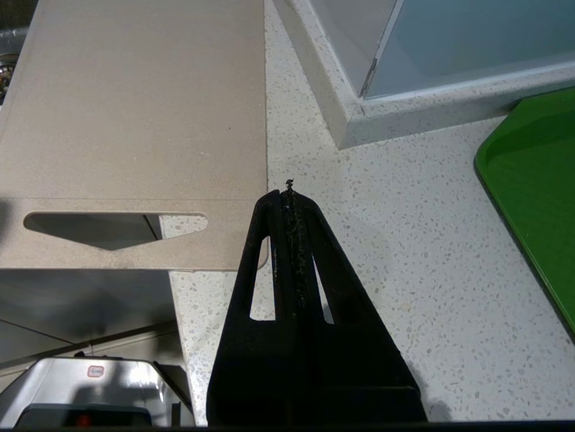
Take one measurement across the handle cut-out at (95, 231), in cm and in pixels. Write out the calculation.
Real span ≈ 13.3 cm
Edges: (34, 231), (191, 232)
Apparent span = √((191 − 34)² + (232 − 231)²) = 157 px
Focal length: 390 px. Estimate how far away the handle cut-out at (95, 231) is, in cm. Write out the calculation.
Distance = focal length × real span / apparent span = 390 × 13.3 / 157 = 33.0 cm
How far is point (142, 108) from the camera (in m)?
0.356
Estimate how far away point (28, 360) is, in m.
1.042
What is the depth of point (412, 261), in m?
0.294
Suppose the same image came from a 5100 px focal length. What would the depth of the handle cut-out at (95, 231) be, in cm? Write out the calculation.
Distance = focal length × real span / apparent span = 5100 × 13.3 / 157 = 432.0 cm
